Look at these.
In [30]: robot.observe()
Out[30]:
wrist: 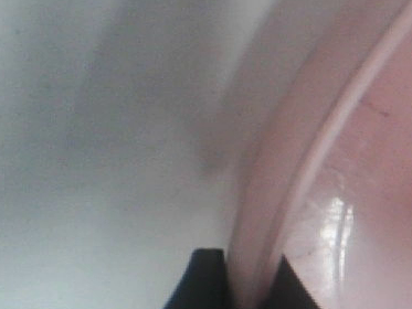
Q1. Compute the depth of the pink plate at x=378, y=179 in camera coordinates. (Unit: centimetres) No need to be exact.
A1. 12

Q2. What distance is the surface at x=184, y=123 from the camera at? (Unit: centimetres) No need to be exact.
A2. 14

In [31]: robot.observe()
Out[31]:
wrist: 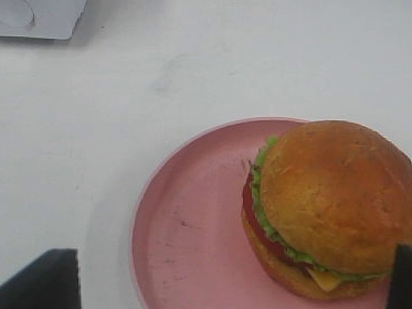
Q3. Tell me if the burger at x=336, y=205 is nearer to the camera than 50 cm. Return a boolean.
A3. True

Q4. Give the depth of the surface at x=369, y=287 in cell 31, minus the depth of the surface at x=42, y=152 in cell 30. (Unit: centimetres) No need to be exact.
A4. 22

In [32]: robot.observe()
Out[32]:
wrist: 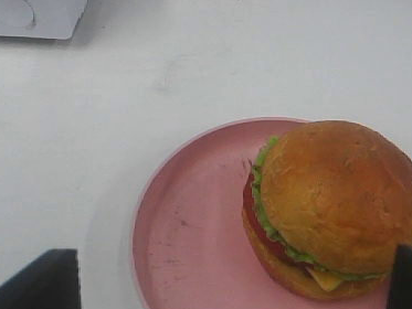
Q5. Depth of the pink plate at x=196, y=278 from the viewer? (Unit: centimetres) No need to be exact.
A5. 38

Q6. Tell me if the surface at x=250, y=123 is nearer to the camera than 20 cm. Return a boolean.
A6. False

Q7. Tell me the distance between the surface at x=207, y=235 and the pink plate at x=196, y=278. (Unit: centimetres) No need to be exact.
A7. 3

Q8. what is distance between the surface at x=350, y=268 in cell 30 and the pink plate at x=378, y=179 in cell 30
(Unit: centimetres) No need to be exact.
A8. 2

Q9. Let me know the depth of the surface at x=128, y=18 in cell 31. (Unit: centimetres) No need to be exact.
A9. 56

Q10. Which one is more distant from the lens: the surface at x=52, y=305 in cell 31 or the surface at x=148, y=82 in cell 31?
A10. surface at x=148, y=82 in cell 31

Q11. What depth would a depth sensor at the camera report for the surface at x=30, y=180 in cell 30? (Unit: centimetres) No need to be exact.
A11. 13

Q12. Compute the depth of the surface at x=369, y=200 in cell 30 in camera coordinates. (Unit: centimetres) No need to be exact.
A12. 12

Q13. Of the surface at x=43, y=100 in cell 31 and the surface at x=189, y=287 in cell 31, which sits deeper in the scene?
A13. surface at x=43, y=100 in cell 31

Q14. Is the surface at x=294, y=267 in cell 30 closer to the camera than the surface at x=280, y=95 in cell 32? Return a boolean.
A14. True

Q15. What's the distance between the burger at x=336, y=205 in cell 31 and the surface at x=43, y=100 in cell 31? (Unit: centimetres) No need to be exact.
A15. 29

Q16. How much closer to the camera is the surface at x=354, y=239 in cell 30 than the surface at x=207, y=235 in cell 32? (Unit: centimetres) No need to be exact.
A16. 28

